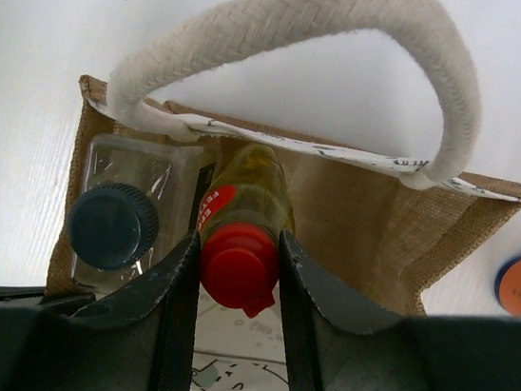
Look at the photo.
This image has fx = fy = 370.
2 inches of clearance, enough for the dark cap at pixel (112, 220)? Yep
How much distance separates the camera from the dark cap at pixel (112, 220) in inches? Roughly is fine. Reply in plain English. The camera is 6 inches from the dark cap at pixel (112, 220).
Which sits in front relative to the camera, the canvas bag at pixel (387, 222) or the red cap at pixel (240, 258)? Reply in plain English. The red cap is closer.
